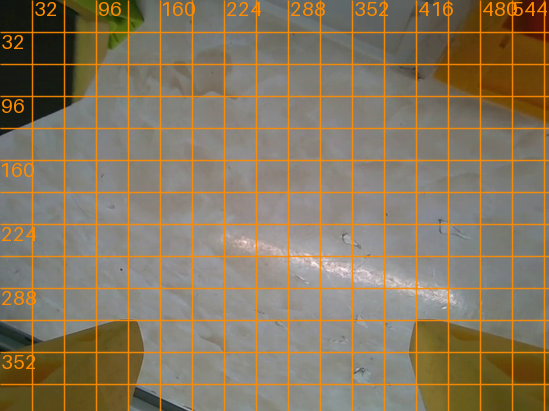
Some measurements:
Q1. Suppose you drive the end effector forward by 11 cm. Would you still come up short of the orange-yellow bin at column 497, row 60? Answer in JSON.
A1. {"result": false}

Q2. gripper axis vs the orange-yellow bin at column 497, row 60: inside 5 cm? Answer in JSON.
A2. {"result": false}

